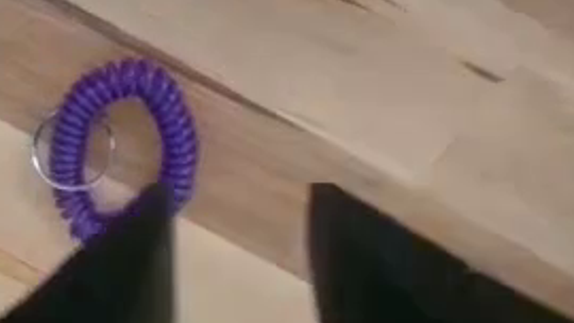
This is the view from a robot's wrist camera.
Operator: Point [11, 247] is how far from the camera in centimeters? A rough figure will do.
Robot: 22 cm
Operator: Point [183, 115] is how far from the camera in centimeters? A rough figure will do.
Robot: 18 cm
Operator: Point [496, 260] is how far from the camera in centimeters? A rough figure will do.
Robot: 21 cm
Operator: Point [147, 232] is how far from the camera in centimeters? A rough figure will do.
Robot: 8 cm
